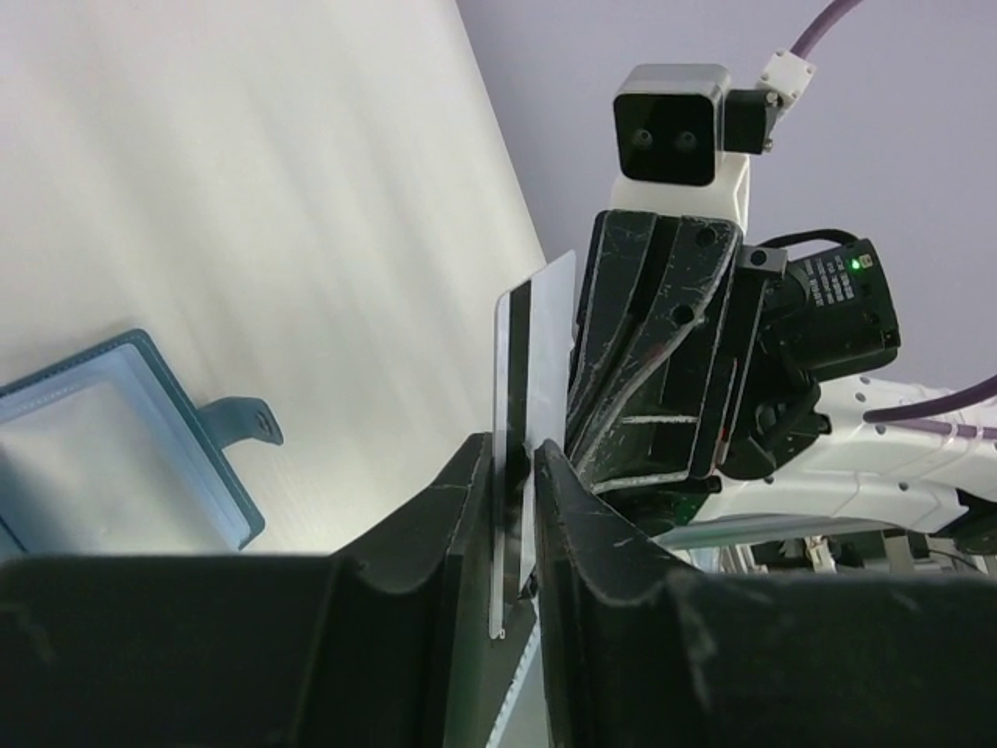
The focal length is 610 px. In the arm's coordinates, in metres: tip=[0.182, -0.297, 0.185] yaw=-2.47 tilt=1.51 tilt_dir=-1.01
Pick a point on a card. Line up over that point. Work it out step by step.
Card: at (531, 366)
Where the gripper would land: (132, 545)
Gap right in the image ≈ -0.013 m, after correcting for the viewing angle (in raw pixels, the point is right of the landing spot)
Gap up in the image ≈ 0.014 m
Image right, in the arm's axes = (cos(yaw), sin(yaw)) = (cos(-2.47), sin(-2.47)) = (-0.783, -0.622)
Image up, in the arm's axes = (-sin(yaw), cos(yaw)) = (0.622, -0.783)
Move = gap right * image right + gap up * image up = -0.013 * (-0.783, -0.622) + 0.014 * (0.622, -0.783) = (0.019, -0.003) m
New position = tip + move = (0.182, -0.297) + (0.019, -0.003) = (0.201, -0.300) m
Length of the move = sqrt(0.019^2 + (-0.003)^2) = 0.019 m
Lined up already (within 0.02 m)? 0.019 < 0.02, so yes
